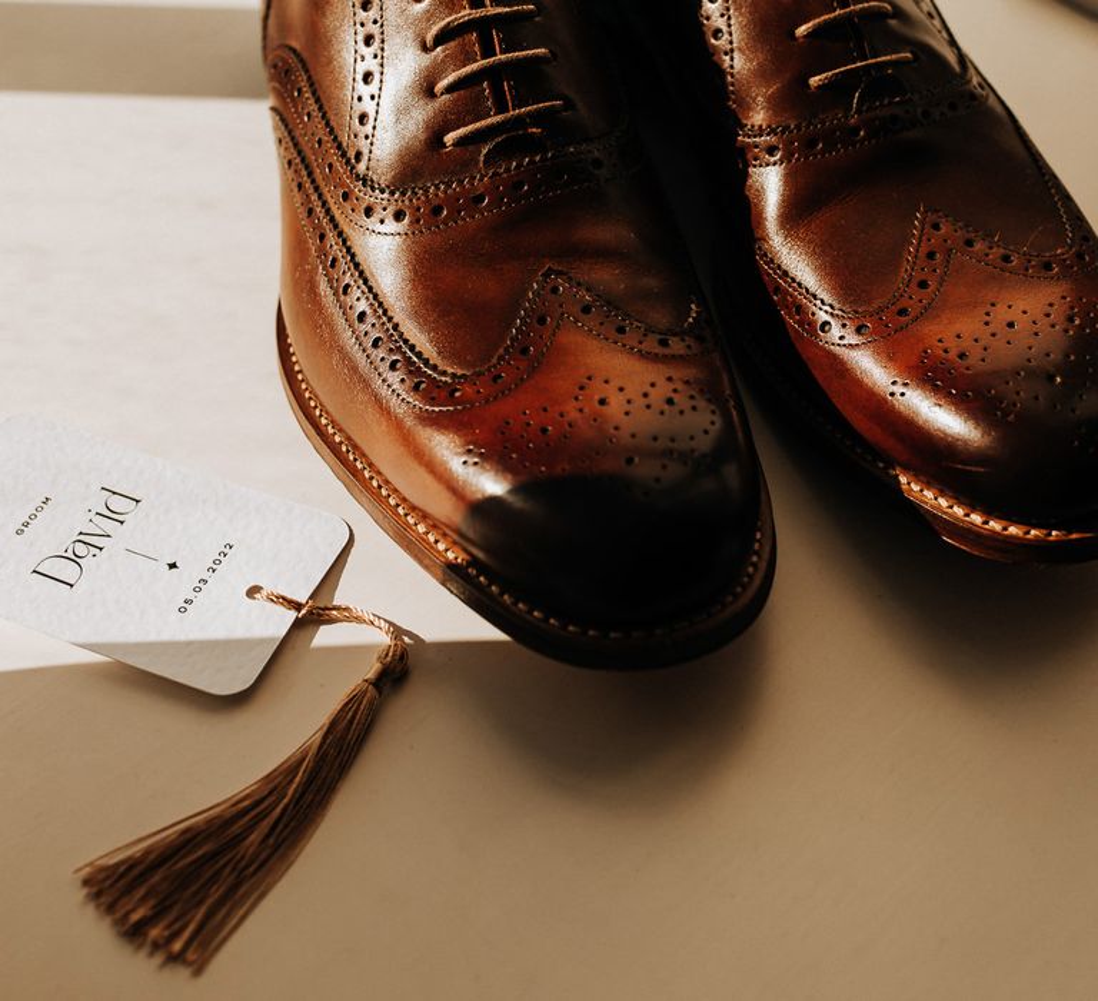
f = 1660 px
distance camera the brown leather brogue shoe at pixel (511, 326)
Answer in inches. 14.1 in
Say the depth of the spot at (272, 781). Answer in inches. 13.5 in
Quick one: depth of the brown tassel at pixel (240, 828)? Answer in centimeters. 33.5 cm
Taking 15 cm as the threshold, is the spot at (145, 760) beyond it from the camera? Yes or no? yes
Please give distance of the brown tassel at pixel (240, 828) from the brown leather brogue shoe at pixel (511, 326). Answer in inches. 4.7 in
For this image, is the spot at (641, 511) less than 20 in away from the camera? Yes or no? yes
